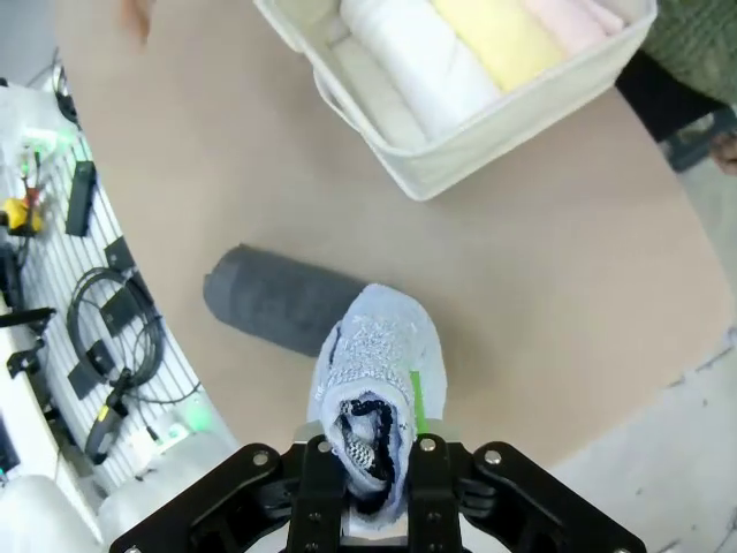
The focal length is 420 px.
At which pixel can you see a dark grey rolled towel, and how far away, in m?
[275,300], 0.378 m

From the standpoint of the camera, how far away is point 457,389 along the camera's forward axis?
42.3cm

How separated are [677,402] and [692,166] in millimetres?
816

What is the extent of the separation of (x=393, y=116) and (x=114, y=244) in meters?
0.544

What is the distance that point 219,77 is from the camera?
0.456 m

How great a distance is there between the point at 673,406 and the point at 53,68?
209.5cm

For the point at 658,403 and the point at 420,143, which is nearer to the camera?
the point at 420,143

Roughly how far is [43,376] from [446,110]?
95.5 centimetres

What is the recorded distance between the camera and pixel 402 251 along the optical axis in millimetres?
426

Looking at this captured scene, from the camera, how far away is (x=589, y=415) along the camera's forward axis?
1.300 feet

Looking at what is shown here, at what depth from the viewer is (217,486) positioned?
89mm

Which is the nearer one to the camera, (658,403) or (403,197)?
(403,197)

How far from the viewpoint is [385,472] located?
100mm

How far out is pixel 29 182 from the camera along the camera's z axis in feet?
2.191

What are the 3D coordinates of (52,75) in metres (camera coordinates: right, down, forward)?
(-0.738, -0.490, 0.676)

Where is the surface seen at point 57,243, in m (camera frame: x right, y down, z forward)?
(-0.655, -0.090, 0.700)

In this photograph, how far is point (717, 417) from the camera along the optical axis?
3.673ft

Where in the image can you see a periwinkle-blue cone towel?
(375, 357)

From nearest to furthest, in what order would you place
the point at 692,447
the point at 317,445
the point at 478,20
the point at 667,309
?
the point at 317,445 → the point at 478,20 → the point at 667,309 → the point at 692,447
